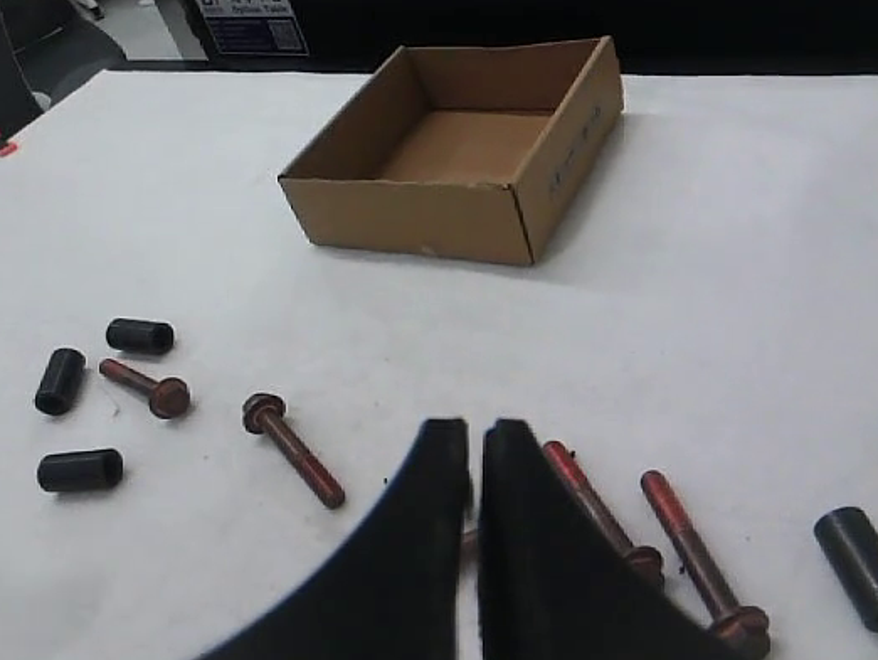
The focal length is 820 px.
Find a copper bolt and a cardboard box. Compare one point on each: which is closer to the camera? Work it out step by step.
Copper bolt: pixel (170, 394), depth ~ 39.9 cm
Cardboard box: pixel (461, 152), depth ~ 52.7 cm
Comparison: 39.9 < 52.7
Closer: copper bolt
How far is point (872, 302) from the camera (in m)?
0.353
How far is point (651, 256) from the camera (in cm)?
40.9
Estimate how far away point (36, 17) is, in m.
1.252
